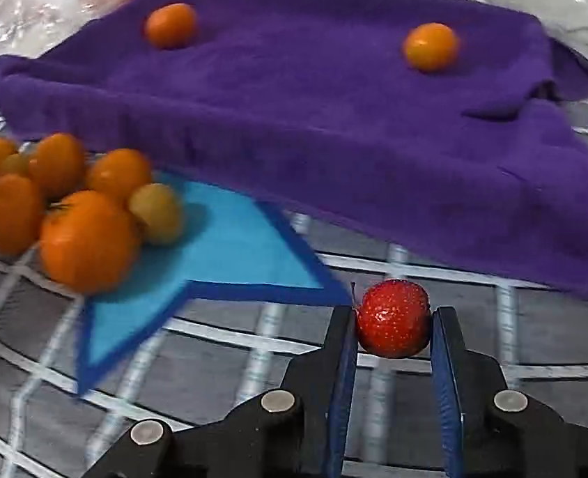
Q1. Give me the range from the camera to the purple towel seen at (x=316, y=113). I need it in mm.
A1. Looking through the camera, the purple towel seen at (x=316, y=113) is about 227 mm away.

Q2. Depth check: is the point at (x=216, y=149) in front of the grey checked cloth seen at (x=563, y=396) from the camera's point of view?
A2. nope

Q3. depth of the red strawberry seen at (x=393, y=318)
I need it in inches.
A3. The camera sees the red strawberry seen at (x=393, y=318) at a depth of 4.3 in.

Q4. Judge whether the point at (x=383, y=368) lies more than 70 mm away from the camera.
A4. yep

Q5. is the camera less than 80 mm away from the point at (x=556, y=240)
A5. nope

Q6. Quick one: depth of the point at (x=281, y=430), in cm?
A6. In this image, the depth of the point at (x=281, y=430) is roughly 7.5 cm.

